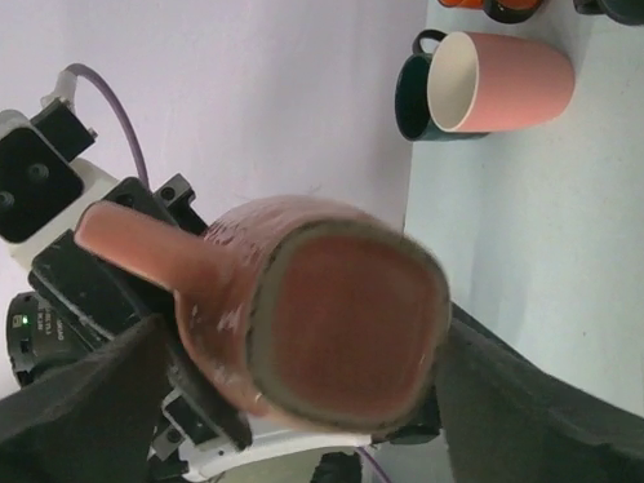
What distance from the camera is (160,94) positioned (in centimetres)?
72.5

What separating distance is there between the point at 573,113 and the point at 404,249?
0.434m

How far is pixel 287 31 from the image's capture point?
0.750 meters

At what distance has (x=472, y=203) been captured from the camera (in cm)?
64.0

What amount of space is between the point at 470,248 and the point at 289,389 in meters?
0.568

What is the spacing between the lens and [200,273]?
4.97 inches

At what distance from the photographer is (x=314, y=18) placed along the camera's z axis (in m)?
0.755

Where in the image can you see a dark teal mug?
[416, 87]

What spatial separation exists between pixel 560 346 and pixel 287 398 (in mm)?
466

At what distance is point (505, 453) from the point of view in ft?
0.313

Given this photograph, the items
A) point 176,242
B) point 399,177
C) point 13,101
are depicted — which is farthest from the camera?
point 399,177

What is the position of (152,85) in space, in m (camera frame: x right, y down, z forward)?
(-0.219, -0.200, 0.718)

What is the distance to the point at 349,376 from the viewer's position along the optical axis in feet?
0.368

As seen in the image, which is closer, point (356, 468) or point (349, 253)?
point (349, 253)

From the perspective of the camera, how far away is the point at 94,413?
0.092 meters

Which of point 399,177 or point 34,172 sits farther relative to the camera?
point 399,177

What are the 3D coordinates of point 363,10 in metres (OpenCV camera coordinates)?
(0.056, -0.314, 0.772)

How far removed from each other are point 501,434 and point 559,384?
0.044 ft
